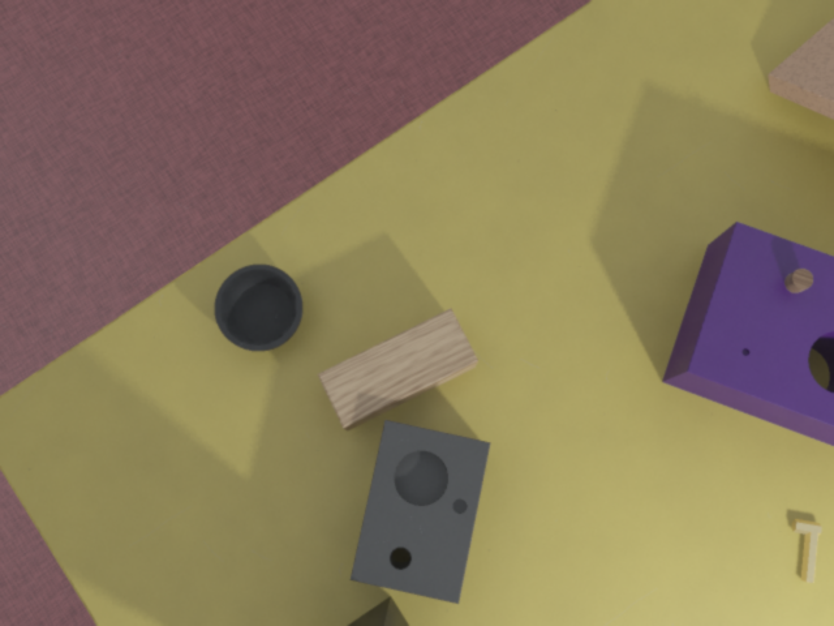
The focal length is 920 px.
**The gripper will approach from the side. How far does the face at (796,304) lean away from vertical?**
Around 90 degrees.

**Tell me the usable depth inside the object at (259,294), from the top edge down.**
Around 21 mm.

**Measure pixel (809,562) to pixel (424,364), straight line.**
Around 290 mm.

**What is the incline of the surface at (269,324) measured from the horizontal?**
Around 0 degrees.

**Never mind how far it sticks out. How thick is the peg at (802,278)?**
Around 13 mm.

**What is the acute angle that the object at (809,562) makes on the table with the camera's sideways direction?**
Around 80 degrees.

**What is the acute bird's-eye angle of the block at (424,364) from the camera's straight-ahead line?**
Around 63 degrees.

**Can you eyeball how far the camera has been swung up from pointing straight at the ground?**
Around 10 degrees.

